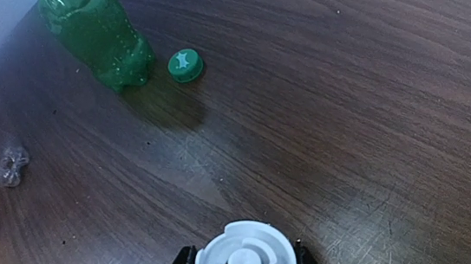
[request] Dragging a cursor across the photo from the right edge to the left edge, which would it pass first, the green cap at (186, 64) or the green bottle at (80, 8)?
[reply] the green cap
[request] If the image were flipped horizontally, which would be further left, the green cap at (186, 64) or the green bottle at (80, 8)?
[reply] the green cap
